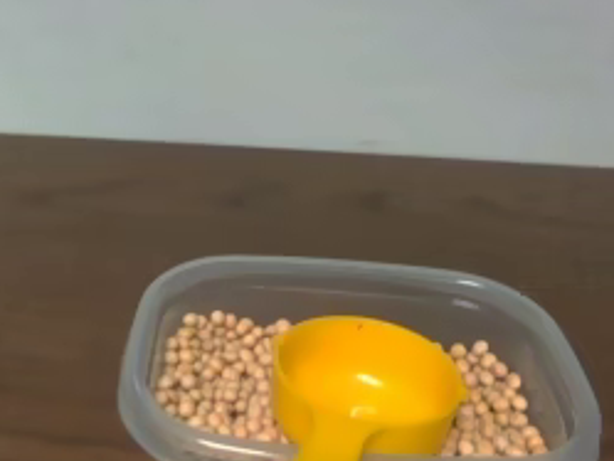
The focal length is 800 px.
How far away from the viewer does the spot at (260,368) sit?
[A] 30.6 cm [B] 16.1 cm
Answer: A
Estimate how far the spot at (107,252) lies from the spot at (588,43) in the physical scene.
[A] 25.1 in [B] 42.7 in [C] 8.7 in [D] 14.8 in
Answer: D
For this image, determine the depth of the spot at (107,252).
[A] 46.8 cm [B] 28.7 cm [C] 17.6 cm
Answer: A
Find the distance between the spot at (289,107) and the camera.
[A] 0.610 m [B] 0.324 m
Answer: A
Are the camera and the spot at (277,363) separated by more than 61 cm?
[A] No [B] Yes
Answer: A
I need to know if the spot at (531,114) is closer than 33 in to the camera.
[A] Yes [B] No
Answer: A
